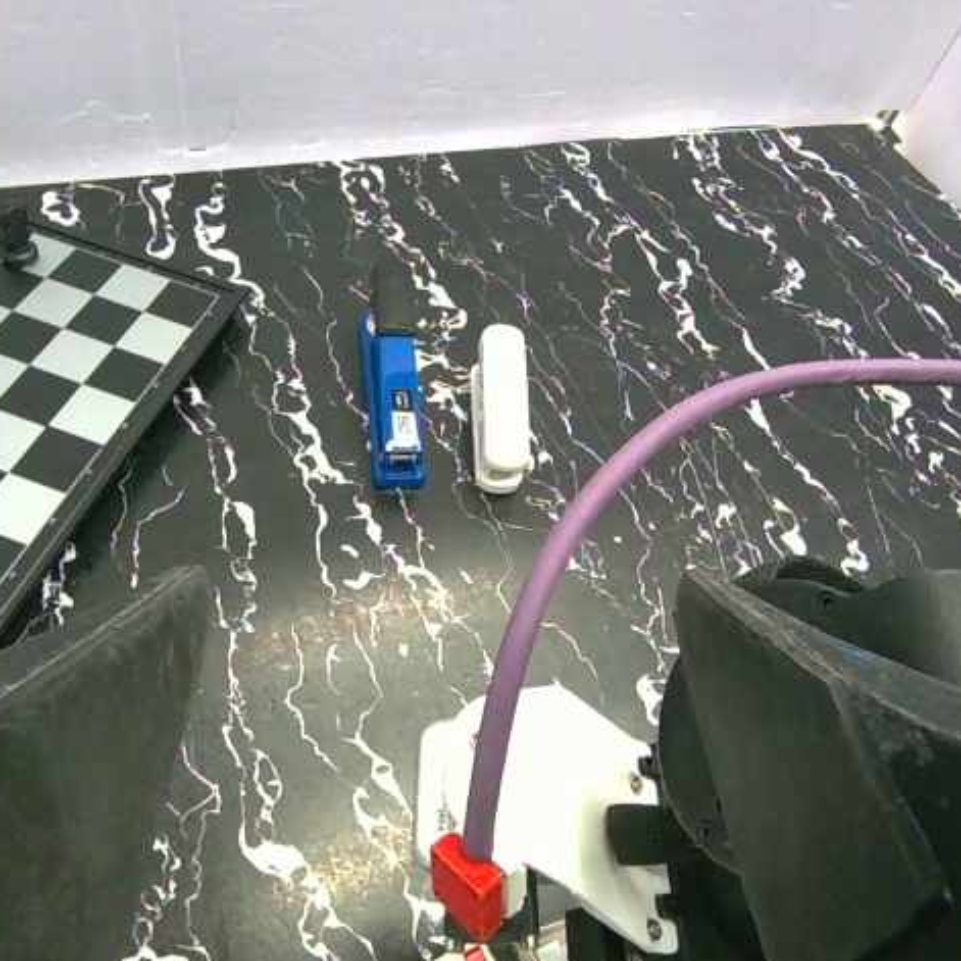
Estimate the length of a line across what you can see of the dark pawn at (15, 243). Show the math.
Physical size ≈ 3.6 cm
Edge pixels: (6, 208), (22, 265)
Size in the image = sqrt((22 - 6)^2 + (265 - 208)^2) = 59 px
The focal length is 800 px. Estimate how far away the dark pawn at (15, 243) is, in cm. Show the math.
Depth = focal length * physical size / size in the image = 800 * 3.6 / 59 = 48.8 cm
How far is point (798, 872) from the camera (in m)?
0.097
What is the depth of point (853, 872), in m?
0.084
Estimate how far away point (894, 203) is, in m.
0.789
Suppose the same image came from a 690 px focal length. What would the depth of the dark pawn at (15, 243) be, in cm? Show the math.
Depth = focal length * physical size / size in the image = 690 * 3.6 / 59 = 42.1 cm
